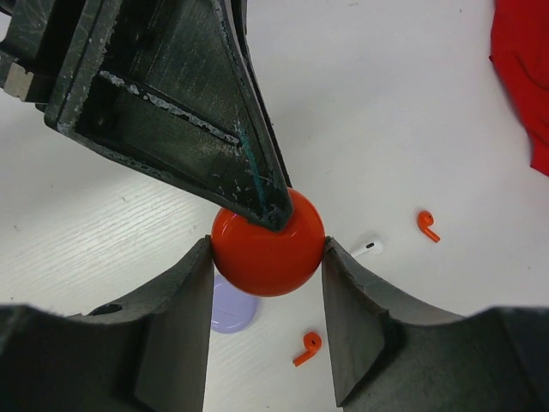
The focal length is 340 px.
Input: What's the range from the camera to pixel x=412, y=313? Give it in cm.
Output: 6.8 cm
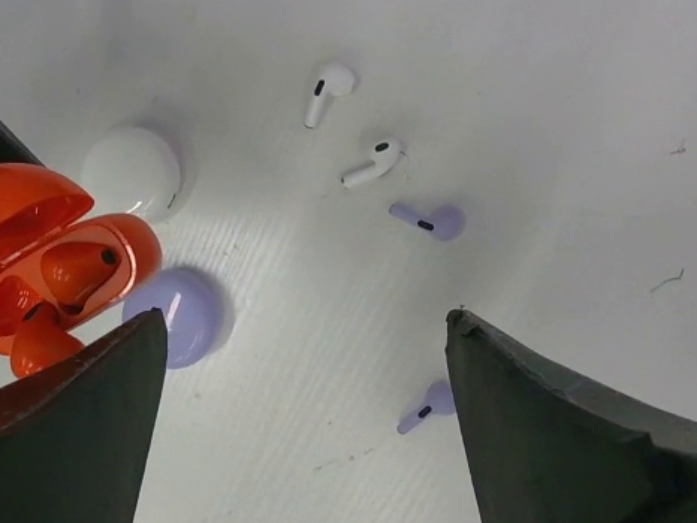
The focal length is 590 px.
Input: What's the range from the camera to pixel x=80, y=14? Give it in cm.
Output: 28.7 cm
